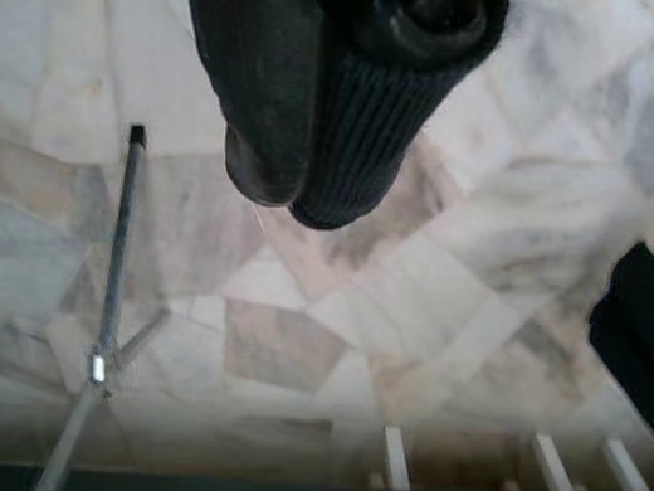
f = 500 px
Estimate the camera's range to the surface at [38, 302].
99.4 centimetres.

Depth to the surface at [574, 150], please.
83.1 centimetres.

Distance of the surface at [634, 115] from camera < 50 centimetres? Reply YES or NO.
NO.

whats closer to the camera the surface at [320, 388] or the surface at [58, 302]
The surface at [58, 302].

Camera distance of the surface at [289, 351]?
111.4 centimetres.

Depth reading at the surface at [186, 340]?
107.9 centimetres.

